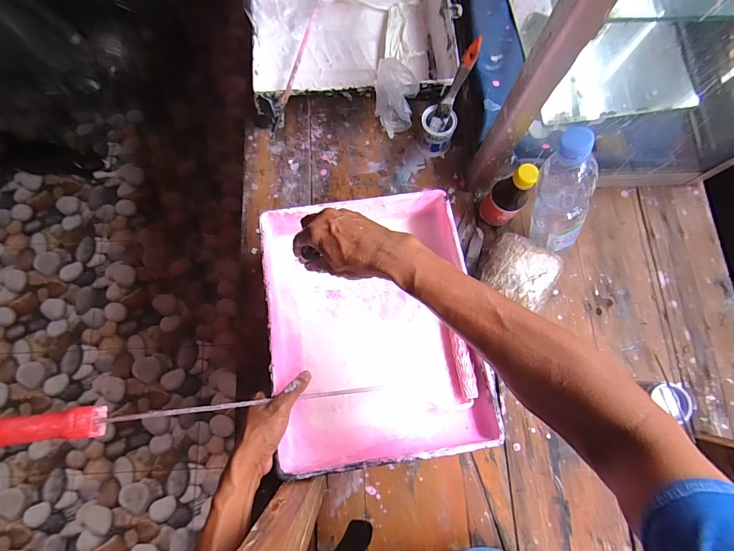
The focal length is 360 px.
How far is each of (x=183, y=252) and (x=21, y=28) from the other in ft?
2.44

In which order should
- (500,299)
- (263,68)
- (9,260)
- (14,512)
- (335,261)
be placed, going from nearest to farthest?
(500,299) → (335,261) → (263,68) → (14,512) → (9,260)

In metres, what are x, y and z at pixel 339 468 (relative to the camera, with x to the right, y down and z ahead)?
(-0.032, 0.222, 0.411)

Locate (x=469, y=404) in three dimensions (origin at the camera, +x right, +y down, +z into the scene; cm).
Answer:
(13.4, 16.9, 46.8)

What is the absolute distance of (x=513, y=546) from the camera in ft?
1.63

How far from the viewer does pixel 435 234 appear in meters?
0.58

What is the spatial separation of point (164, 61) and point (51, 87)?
356 millimetres

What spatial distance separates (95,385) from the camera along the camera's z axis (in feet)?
4.05

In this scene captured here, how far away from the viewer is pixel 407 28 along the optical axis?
663mm

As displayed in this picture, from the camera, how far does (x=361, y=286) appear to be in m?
0.53

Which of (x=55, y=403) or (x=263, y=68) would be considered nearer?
(x=263, y=68)

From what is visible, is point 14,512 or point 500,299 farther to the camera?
point 14,512

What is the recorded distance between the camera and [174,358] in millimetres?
1253

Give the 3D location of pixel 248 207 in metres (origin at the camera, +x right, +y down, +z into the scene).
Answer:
(-0.201, -0.116, 0.607)

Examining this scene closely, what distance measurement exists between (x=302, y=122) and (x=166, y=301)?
3.191 ft

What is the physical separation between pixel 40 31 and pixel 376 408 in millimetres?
1401

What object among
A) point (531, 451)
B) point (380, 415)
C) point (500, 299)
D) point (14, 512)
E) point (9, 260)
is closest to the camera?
point (500, 299)

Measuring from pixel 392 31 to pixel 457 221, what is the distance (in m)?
0.38

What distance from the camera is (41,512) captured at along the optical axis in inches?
45.48

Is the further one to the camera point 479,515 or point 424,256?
point 479,515

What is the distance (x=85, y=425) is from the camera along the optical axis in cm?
37.8

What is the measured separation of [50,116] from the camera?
1.44 m

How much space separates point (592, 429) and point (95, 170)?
68.74 inches
